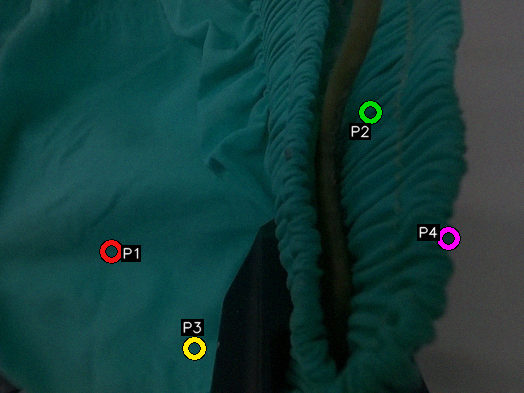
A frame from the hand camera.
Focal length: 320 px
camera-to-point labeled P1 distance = 0.11m
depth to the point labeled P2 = 0.06m
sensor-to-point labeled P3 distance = 0.10m
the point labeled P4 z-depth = 0.06m
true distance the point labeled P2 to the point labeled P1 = 0.09m
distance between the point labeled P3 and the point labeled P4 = 0.08m
